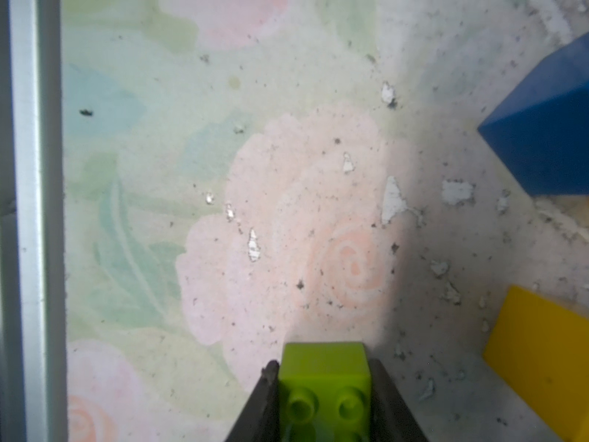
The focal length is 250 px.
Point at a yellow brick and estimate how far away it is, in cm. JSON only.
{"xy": [588, 373], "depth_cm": 6.4}
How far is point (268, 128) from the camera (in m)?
0.090
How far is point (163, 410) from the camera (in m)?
0.105
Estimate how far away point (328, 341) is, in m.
0.101
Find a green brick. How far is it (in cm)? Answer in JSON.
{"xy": [325, 373], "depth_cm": 8.1}
